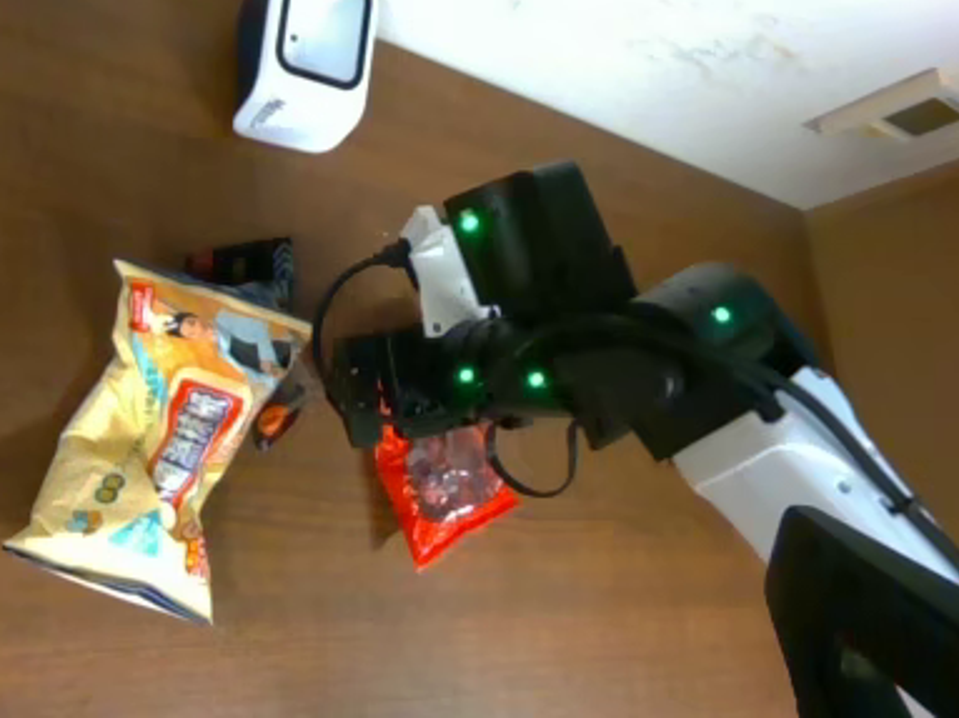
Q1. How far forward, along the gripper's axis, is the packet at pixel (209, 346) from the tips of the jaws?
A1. 13.1 inches.

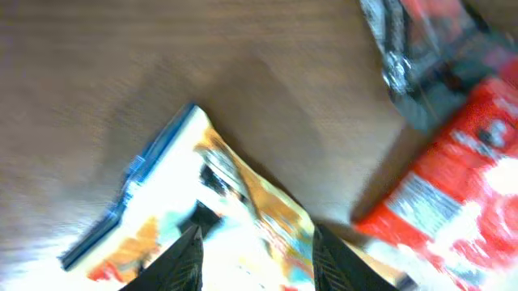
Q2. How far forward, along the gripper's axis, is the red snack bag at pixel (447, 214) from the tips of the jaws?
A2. 2.8 inches.

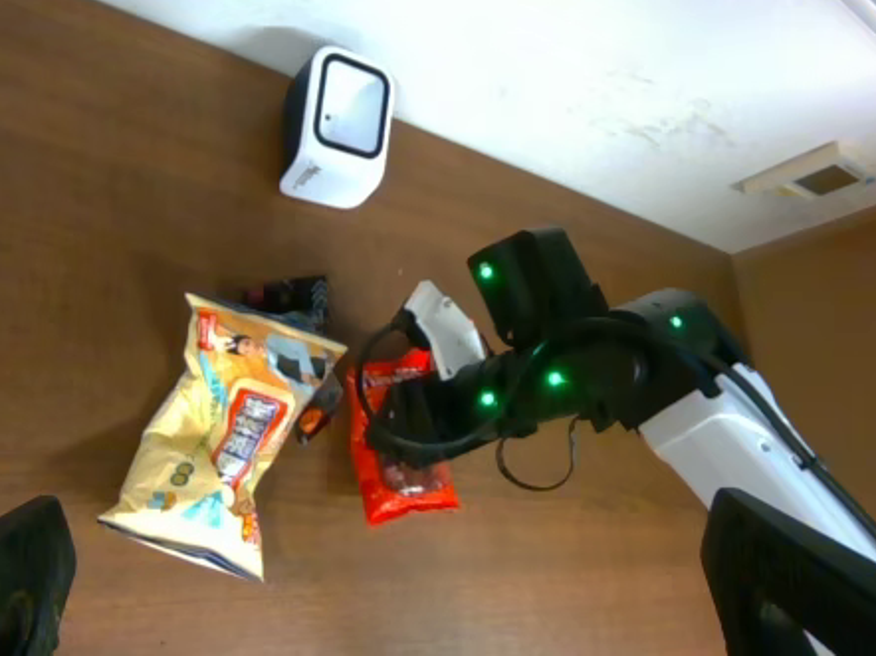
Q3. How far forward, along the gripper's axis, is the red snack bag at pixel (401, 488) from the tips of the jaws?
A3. 13.2 inches.

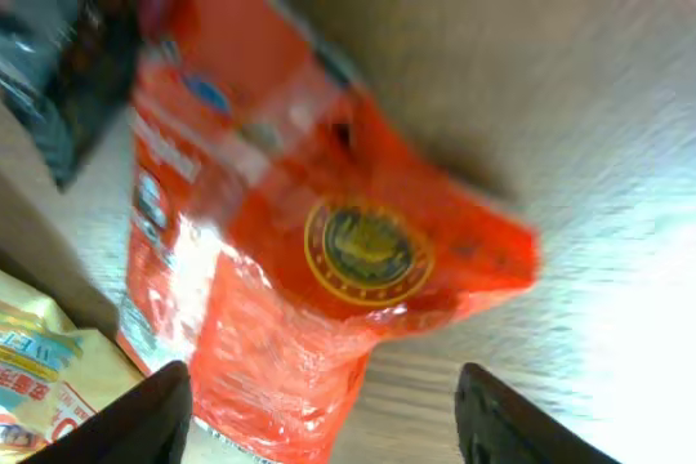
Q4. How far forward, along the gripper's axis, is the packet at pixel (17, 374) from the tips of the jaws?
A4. 2.7 inches.

